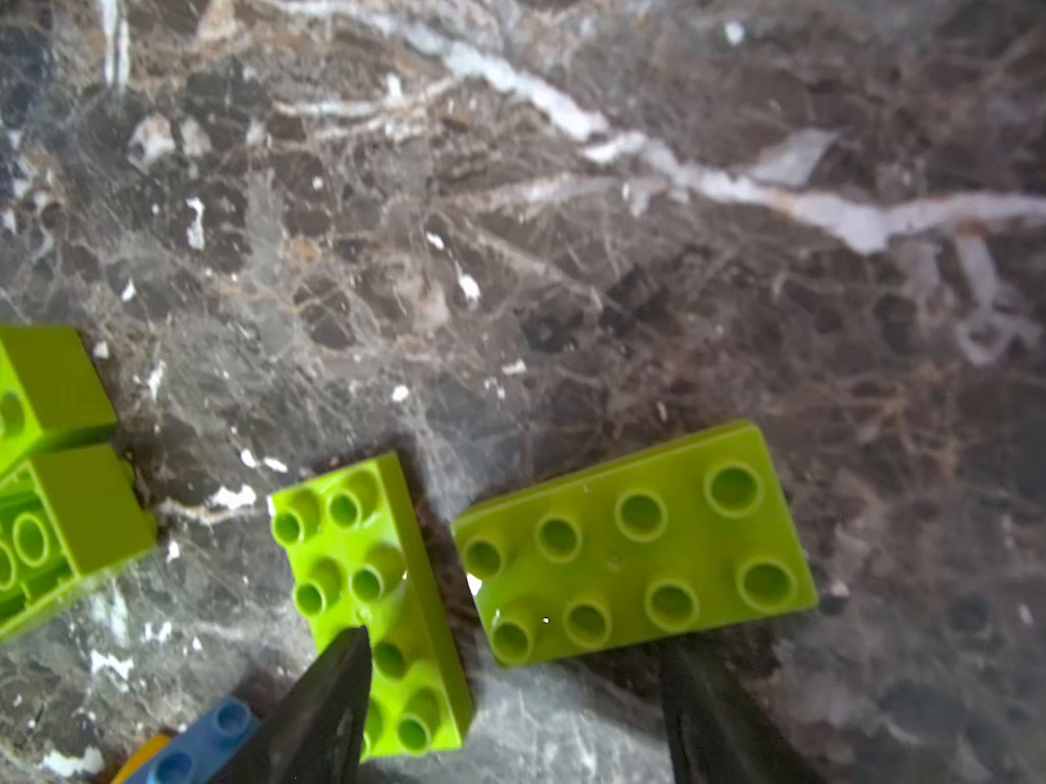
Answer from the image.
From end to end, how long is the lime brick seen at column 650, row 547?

approx. 0.061 metres

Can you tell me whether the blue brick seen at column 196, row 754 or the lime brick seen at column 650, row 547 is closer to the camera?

the lime brick

